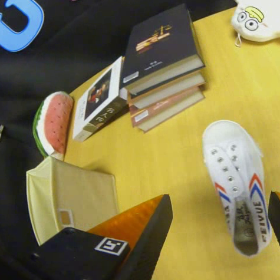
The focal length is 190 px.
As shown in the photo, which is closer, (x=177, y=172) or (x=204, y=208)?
(x=204, y=208)

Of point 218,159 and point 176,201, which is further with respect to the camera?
point 176,201

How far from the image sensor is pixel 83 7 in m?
0.565

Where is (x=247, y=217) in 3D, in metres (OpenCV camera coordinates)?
(0.124, 0.119, 0.201)

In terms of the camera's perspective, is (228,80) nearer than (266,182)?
No

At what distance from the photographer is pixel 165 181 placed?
0.377m

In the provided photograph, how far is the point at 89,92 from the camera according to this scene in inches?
24.96

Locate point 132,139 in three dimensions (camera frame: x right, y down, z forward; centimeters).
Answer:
(-2.0, -0.1, 48.1)

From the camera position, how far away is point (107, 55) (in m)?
0.791

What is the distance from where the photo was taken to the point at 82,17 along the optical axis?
606 mm

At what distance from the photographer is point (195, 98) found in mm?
377

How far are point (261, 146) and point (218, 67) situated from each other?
0.240 meters

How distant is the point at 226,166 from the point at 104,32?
75.2 cm

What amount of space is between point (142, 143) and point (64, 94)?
0.514 meters

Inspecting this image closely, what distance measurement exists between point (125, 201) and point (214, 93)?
342 mm

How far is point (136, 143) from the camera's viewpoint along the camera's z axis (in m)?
0.467

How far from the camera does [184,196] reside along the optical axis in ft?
1.113
